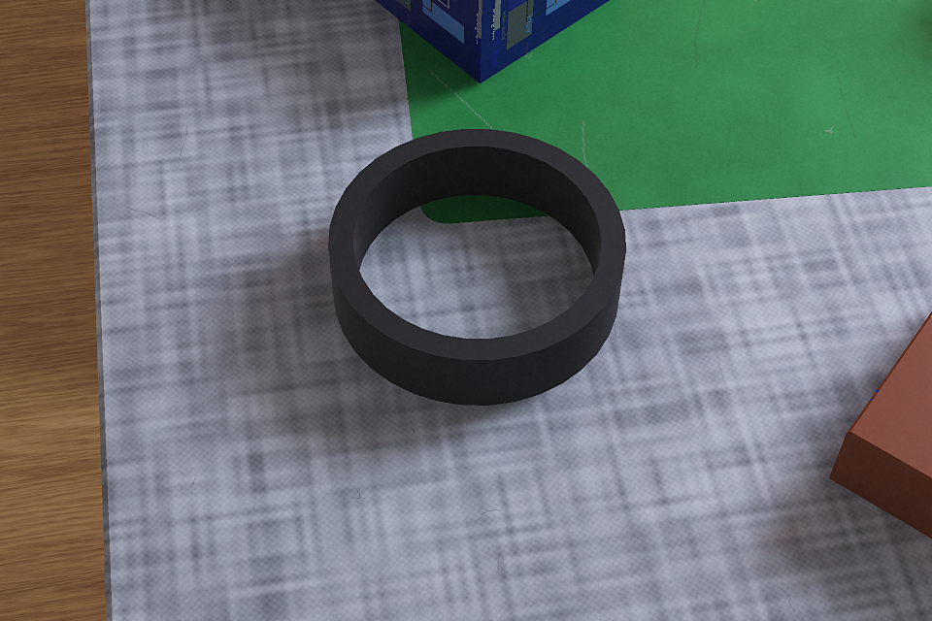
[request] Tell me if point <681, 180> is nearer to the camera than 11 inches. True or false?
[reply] False.
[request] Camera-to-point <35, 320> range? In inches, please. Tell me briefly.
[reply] Looks like 64.1 inches.
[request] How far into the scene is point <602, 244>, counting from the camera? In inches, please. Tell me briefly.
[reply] Looks like 18.7 inches.
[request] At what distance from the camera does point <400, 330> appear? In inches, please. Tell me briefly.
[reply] Close to 17.9 inches.
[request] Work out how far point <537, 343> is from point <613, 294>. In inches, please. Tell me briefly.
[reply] Around 1.2 inches.
